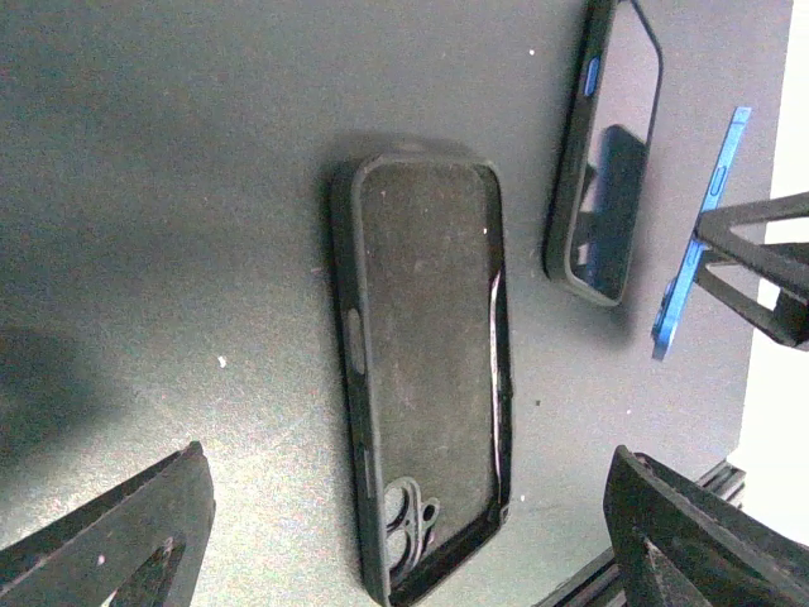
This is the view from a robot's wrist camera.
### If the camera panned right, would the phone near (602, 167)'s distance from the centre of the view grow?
No

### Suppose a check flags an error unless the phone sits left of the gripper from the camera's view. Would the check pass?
No

